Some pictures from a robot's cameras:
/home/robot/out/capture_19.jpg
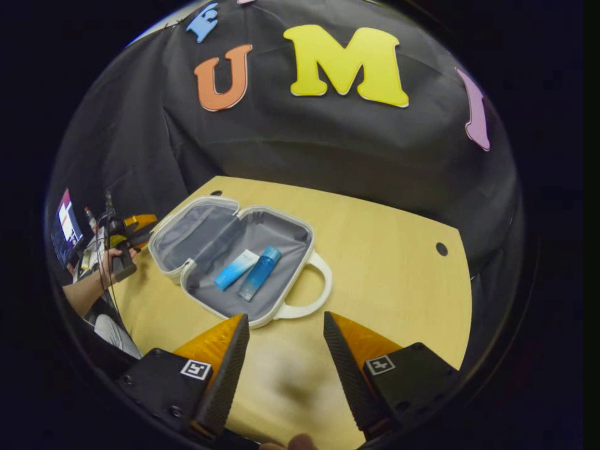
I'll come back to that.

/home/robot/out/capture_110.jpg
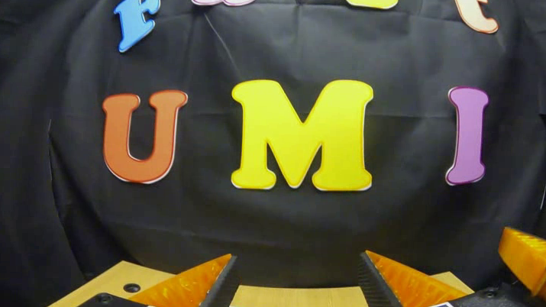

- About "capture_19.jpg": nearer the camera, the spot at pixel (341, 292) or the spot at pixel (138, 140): the spot at pixel (341, 292)
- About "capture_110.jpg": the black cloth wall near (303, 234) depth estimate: 53.7 cm
